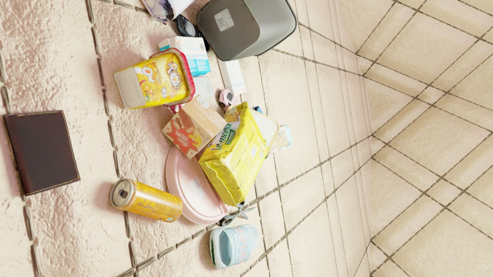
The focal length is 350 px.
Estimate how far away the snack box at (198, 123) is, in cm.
79.2
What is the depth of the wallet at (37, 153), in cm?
54.6
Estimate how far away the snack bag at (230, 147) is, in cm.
88.4
